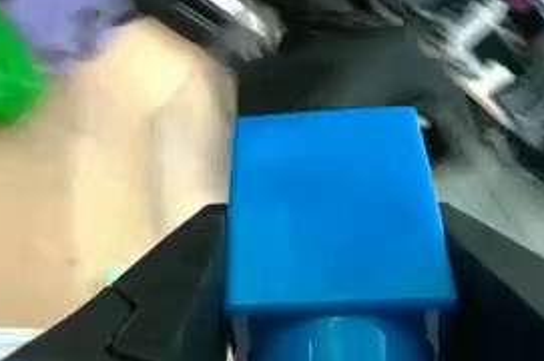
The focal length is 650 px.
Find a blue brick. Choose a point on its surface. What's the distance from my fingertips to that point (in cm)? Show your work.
Where the fingertips would meet: pixel (324, 228), depth: about 10.9 cm
Blue brick: pixel (340, 253), depth: about 8.7 cm
Forward = object depth - fingertip depth = 8.7 - 10.9 = -2.2 cm
Right of the fingertips: about 0.0 cm
Down from the fingertips: about 0.0 cm
Straight-line distance = sqrt(forward^2 + right^2 + down^2) = sqrt((-2.2)^2 + 0.0^2 + 0.0^2) = 2.2 cm
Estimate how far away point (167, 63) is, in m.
0.554
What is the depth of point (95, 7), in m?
0.364
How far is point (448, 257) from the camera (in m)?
0.087
